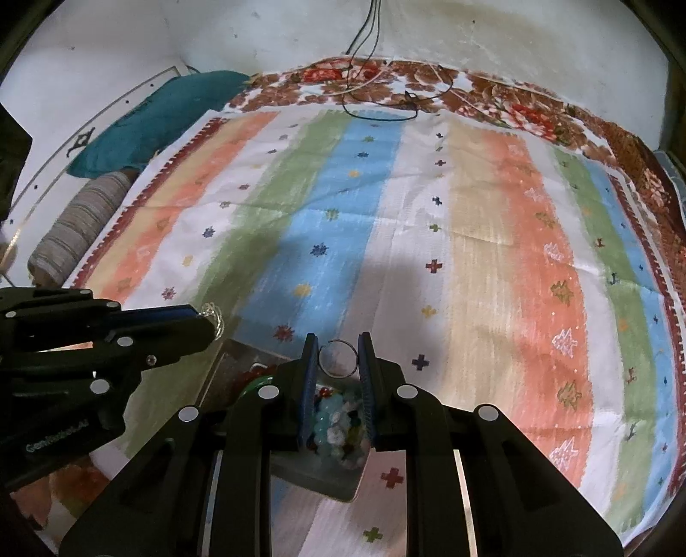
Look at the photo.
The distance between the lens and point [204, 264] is 33 centimetres.
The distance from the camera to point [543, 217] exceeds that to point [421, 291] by 5 centimetres.
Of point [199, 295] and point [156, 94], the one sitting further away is point [156, 94].
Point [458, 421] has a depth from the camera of 7 centimetres.
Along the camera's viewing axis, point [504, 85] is 53 centimetres out.
